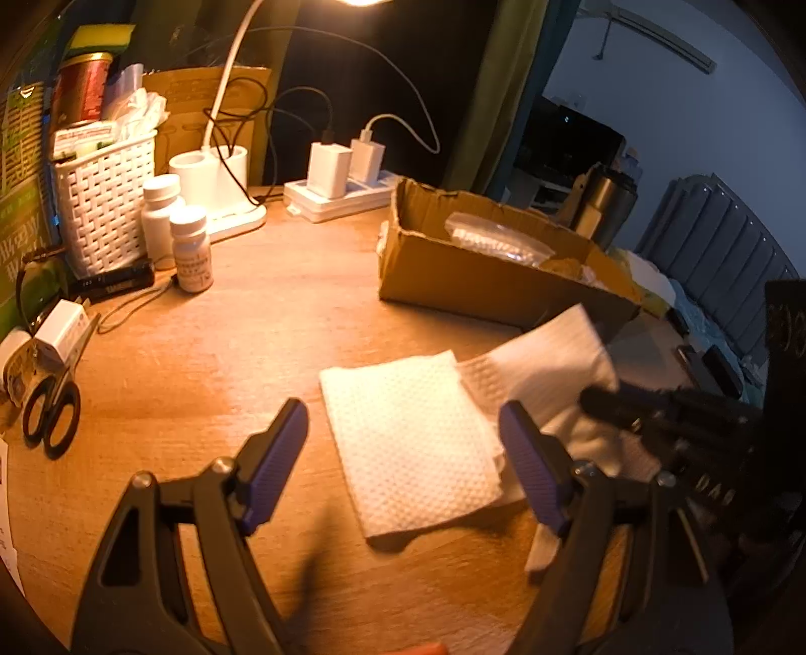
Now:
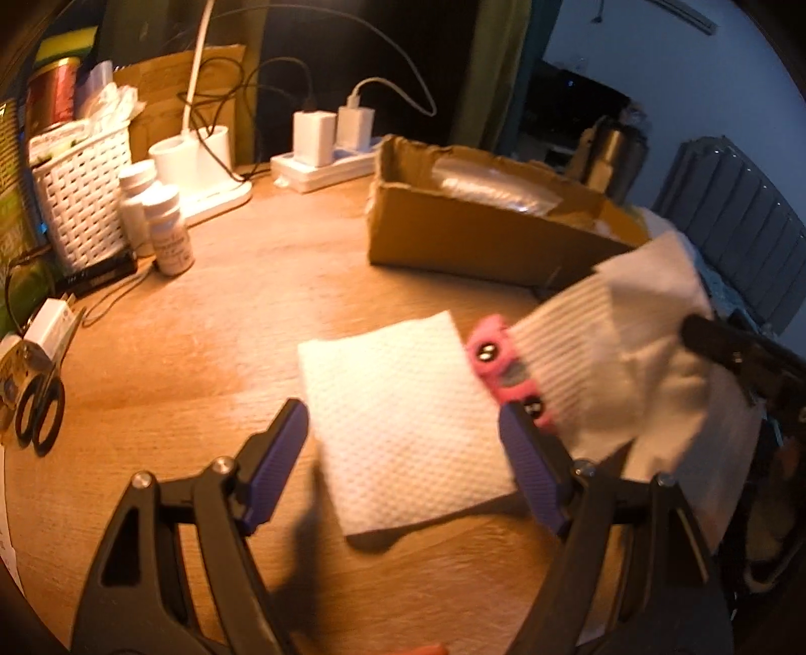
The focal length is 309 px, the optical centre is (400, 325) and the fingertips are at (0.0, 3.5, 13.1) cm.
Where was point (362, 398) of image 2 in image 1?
[380, 421]
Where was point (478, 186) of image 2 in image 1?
[483, 237]
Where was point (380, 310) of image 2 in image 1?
[391, 344]
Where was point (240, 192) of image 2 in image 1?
[255, 216]
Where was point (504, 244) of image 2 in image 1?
[501, 289]
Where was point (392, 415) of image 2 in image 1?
[404, 436]
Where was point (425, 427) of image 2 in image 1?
[431, 446]
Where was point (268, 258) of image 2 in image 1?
[285, 286]
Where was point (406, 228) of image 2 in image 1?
[416, 270]
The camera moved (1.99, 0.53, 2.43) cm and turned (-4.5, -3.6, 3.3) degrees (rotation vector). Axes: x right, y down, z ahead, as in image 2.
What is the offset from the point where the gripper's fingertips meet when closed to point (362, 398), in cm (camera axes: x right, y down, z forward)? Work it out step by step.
Same point in image 1: (380, 421)
Lens distortion: small
Without the rotation = (380, 421) rotated by (4.5, 3.6, -3.3) degrees = (404, 395)
Disparity in x = 404 - 362 = 42 px
Pixels from centre = 404 - 400 = 4 px
Depth = (focal length × move right - pixels from centre × move ahead) / disparity = (309 × 1.99 - 4 × 2.43) / 42 = (614.91 - 9.72) / 42 = 605.19 / 42 = 14.4 cm
Right of the camera = (x - centre x) × depth / focal length = (362 - 400) × 14.4 / 309 = -1.8 cm
Down from the camera = (y - centre y) × depth / focal length = (398 - 325) × 14.4 / 309 = 3.4 cm
Offset = (right, down, depth) - fingertips = (-1.8, 3.4, 14.4) - (0.0, 3.5, 13.1) = (-1.8, -0.1, 1.3) cm
Between the fingers? maybe
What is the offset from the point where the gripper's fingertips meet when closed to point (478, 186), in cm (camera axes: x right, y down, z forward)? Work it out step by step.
Same point in image 1: (483, 237)
Lens distortion: too large to triangulate
Estimated depth ≈ 18.3 cm
Right of the camera ≈ 5.1 cm
Down from the camera ≈ -9.1 cm
Offset = (right, down, depth) - fingertips = (5.1, -9.1, 18.3) - (0.0, 3.5, 13.1) = (5.1, -12.6, 5.2) cm
Between the fingers? no
